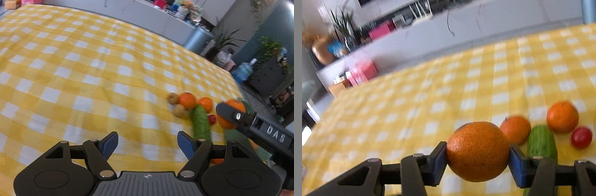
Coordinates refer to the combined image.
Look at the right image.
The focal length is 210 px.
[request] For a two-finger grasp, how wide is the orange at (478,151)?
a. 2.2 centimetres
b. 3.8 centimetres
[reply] b.
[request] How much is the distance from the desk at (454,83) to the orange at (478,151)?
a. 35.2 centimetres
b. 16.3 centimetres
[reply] a.
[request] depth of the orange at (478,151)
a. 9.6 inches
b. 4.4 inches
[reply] b.
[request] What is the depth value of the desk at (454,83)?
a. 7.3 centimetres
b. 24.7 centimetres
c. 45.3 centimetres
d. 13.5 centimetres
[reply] c.
